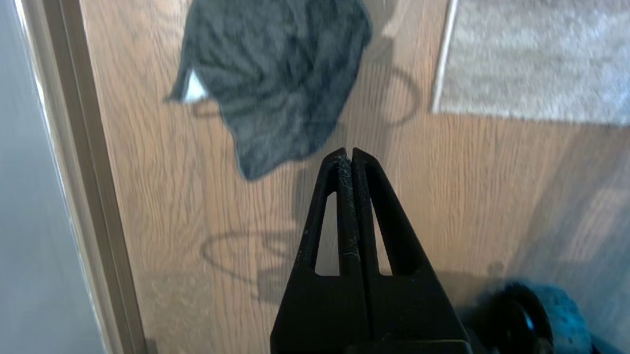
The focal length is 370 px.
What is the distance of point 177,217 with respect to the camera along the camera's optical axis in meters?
0.525

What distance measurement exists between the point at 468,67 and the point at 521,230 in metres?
0.261

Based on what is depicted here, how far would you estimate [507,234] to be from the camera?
541 millimetres

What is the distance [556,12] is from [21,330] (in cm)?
65.3

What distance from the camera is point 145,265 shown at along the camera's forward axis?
22.08 inches

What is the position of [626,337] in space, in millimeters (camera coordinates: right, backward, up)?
(535, -629, -276)

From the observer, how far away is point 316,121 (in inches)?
18.03

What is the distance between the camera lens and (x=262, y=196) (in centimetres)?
51.2

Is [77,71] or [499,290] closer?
[77,71]

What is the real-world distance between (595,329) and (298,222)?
21.27 inches

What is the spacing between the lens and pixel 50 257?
16.09 inches

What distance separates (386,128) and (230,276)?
0.322m

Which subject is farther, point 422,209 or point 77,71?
point 422,209

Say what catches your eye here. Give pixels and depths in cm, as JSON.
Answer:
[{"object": "cloth", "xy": [274, 61], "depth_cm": 42.9}, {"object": "thin white tag", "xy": [196, 89], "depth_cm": 43.0}]

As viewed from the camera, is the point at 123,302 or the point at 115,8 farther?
the point at 123,302

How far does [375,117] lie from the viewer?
0.464m

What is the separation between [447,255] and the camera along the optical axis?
0.556 metres

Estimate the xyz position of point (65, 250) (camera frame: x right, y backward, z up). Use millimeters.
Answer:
(-290, -434, -86)
